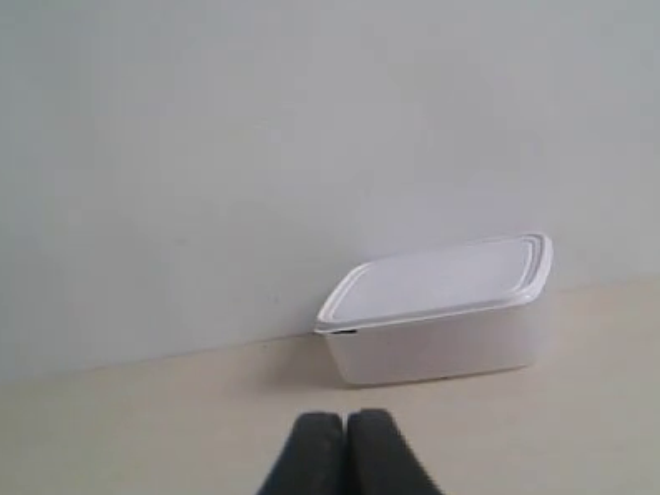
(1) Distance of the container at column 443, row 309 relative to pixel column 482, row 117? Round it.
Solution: The vector from pixel column 482, row 117 to the container at column 443, row 309 has a length of 17 centimeters.
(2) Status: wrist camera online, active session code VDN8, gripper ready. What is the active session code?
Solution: VDN8
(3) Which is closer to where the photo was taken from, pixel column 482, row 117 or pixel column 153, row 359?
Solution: Looking at pixel column 482, row 117 and pixel column 153, row 359, what sits nearer the lens is pixel column 482, row 117.
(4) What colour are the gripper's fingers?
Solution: The gripper's fingers are black.
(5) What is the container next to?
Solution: The wall behind it
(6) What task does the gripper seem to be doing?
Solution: It seems to be approaching a lidded container, perhaps to pick it up or open it.
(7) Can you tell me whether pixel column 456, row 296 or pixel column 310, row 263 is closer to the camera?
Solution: Of the two, pixel column 456, row 296 and pixel column 310, row 263, the one nearest the camera is pixel column 456, row 296.
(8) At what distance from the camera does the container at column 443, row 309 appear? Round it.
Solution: The z-distance from the camera to the container at column 443, row 309 is 62 centimeters.
